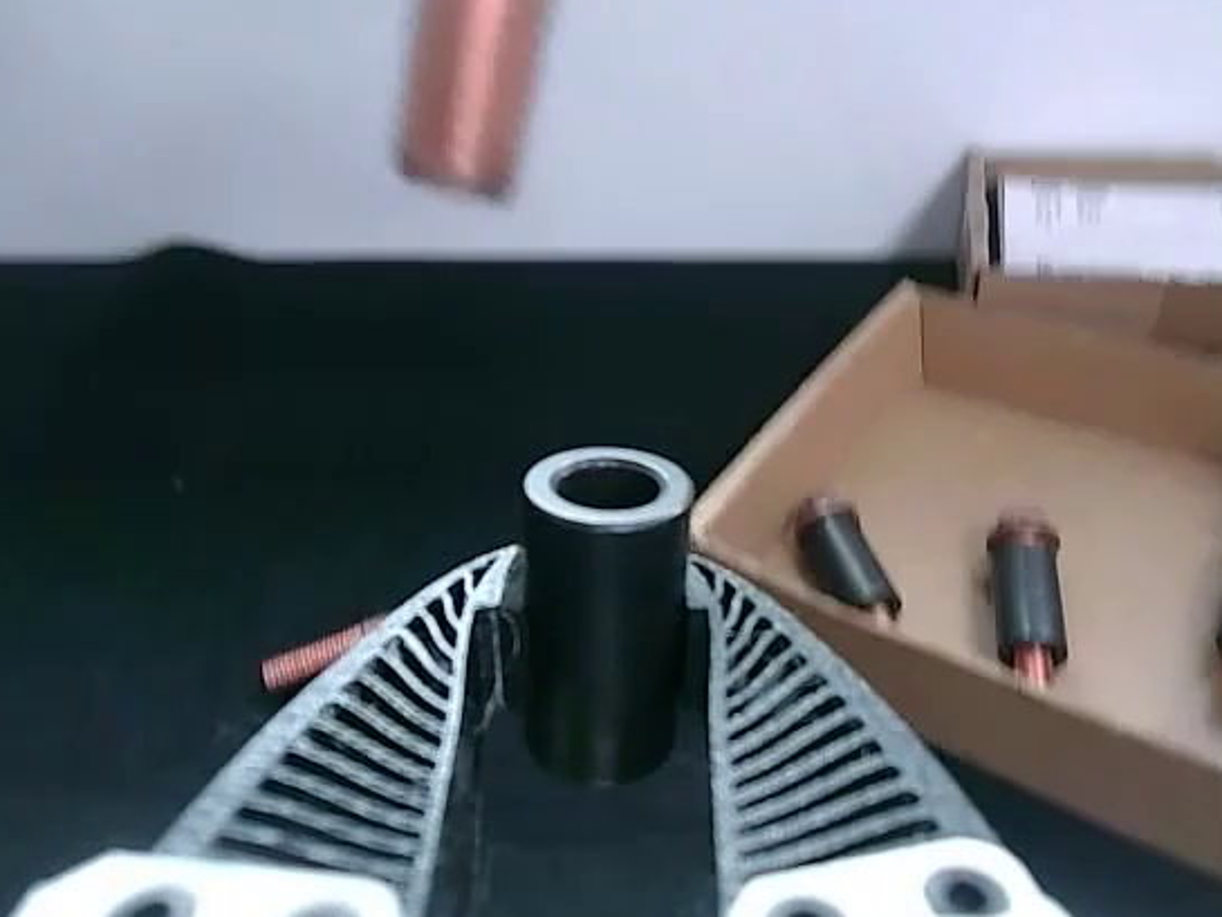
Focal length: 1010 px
Operator: How far should the jaws open to grab the black sleeve at pixel x=608, y=631, in inches?
Robot: approximately 0.8in
Operator: Sanity check: how long is the black sleeve at pixel x=608, y=631 really, in inches?
Robot: approximately 1.6in
Operator: Give me the range from the camera to the black sleeve at pixel x=608, y=631. (Unit: inches)
Robot: approximately 4.6in
